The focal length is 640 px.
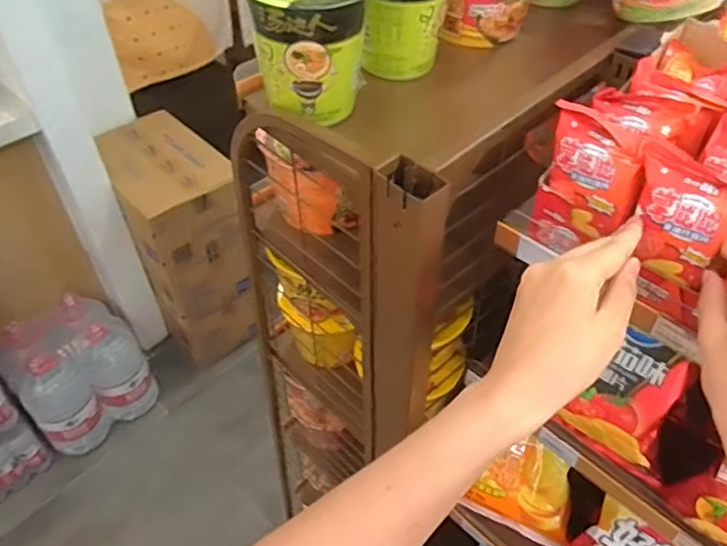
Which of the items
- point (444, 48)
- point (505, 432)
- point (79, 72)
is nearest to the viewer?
point (505, 432)

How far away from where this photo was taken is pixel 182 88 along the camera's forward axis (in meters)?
1.921

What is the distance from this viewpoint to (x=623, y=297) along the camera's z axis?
15.59 inches

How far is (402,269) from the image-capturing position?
0.524 meters

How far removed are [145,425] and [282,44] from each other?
159.2 centimetres

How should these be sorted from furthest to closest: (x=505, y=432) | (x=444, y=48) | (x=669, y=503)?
(x=444, y=48) > (x=669, y=503) > (x=505, y=432)

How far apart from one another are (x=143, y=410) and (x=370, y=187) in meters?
1.585

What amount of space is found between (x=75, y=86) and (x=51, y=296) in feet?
1.828

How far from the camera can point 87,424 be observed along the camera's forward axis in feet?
5.869

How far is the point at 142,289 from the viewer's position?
6.212 feet

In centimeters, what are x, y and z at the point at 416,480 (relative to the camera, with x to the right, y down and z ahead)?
(3.2, 12.2, 37.7)

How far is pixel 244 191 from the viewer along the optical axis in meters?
0.697

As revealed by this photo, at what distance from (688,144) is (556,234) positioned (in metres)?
0.125

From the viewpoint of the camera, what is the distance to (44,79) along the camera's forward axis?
4.796ft

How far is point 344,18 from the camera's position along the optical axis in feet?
1.687

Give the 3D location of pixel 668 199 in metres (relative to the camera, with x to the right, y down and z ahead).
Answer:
(0.206, -0.049, 0.417)

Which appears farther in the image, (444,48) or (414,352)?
(444,48)

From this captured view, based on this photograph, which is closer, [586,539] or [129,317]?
[586,539]

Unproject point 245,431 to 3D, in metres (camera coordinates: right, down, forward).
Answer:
(-0.337, 0.459, 1.881)

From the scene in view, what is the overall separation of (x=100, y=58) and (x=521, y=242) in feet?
4.778

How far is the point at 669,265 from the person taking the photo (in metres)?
0.441

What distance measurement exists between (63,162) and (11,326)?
19.03 inches

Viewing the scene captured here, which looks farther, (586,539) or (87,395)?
(87,395)
